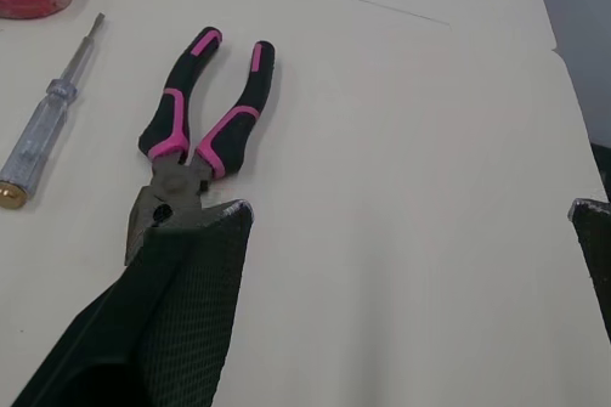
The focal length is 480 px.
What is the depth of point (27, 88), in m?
0.235
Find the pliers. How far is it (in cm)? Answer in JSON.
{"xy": [170, 198], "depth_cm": 20.7}
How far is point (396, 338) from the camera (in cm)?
21.1
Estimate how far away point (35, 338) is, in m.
0.175
